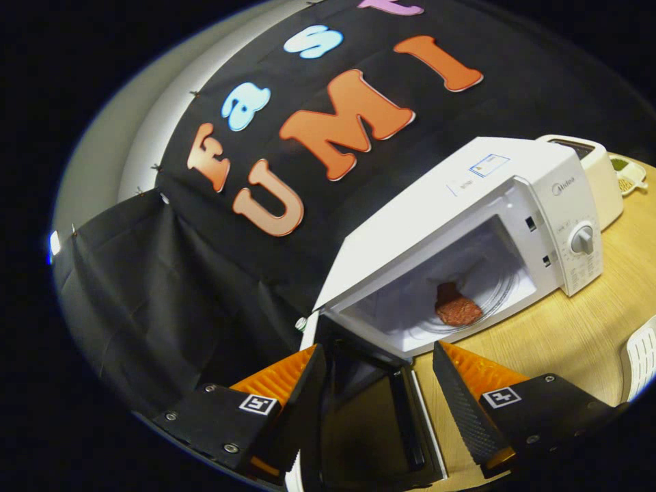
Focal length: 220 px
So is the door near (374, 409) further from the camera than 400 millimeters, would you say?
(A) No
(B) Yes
A

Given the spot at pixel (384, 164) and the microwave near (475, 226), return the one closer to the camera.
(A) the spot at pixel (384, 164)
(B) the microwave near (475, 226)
B

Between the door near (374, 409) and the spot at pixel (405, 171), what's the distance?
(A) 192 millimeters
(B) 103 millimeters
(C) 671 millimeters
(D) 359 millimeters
C

